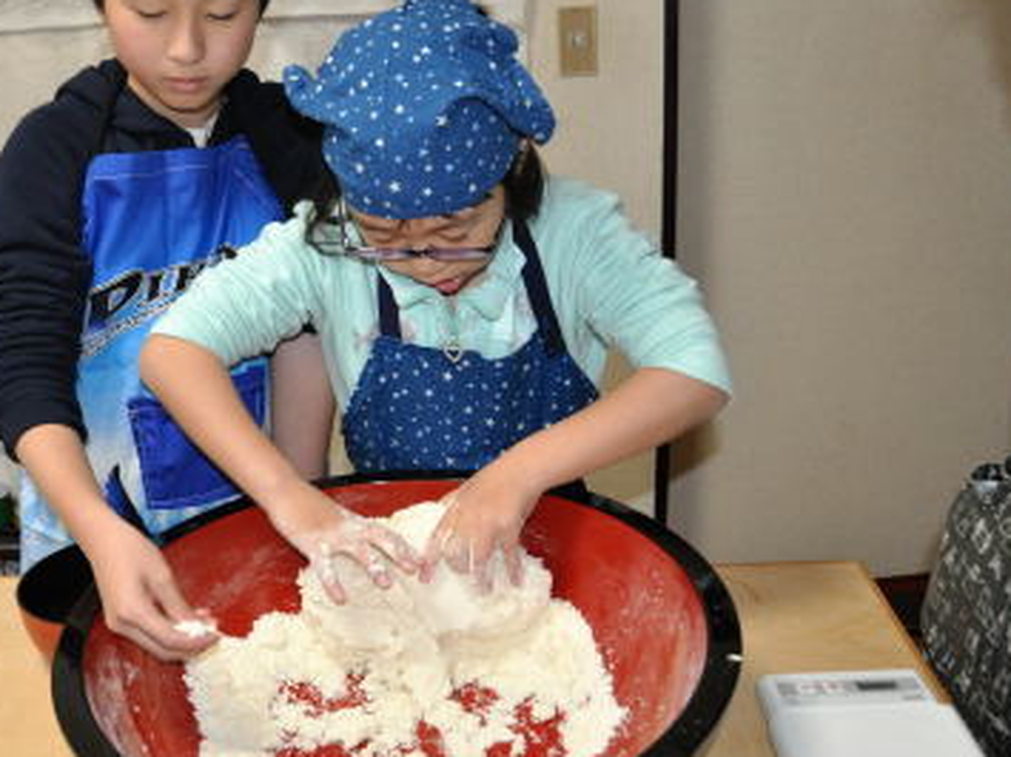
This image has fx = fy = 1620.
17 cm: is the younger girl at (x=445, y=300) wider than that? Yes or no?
Yes.
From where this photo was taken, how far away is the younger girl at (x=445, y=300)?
130 cm.
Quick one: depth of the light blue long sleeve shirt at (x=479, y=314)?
130 cm.
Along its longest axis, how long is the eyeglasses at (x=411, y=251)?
12 cm.
